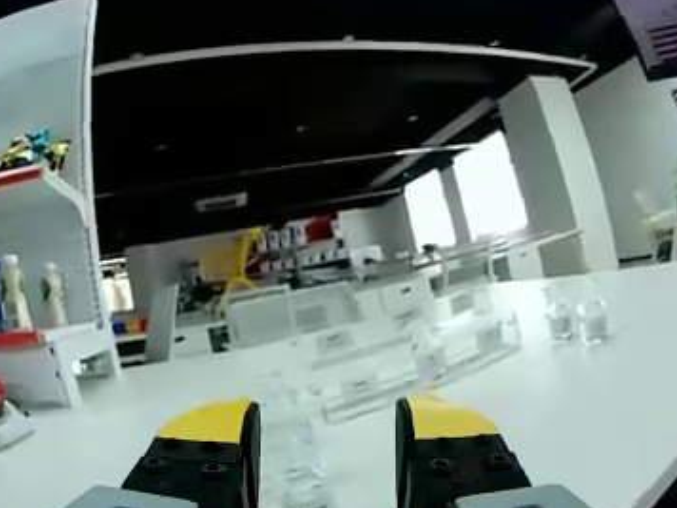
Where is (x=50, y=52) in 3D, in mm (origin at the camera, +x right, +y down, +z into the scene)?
(-996, -661, 990)

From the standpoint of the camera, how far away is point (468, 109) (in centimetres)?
507.0

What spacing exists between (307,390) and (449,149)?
572.3 cm

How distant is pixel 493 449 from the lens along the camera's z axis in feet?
0.267

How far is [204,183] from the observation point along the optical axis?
5.445 metres

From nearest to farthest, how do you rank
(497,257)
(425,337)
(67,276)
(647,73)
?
(425,337) < (647,73) < (67,276) < (497,257)

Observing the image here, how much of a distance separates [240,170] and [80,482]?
5.345 metres

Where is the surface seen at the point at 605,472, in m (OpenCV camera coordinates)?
(0.195, 0.168, 0.215)

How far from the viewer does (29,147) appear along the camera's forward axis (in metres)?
0.755

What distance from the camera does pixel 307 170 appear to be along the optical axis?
5715mm

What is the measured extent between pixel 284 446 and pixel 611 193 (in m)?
5.885

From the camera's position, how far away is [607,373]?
0.378 meters

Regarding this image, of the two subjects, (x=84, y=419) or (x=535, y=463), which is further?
(x=84, y=419)

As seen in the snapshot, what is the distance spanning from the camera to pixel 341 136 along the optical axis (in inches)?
200.43

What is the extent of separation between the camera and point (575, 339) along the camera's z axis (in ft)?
1.768

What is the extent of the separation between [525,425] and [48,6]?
177.7 centimetres

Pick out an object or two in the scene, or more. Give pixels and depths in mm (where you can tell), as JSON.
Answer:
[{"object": "small clear reagent bottle", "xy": [309, 480]}, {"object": "clear acrylic reagent rack", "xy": [373, 366]}, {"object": "white table", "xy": [598, 398], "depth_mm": 334}]

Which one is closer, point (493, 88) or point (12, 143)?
point (12, 143)
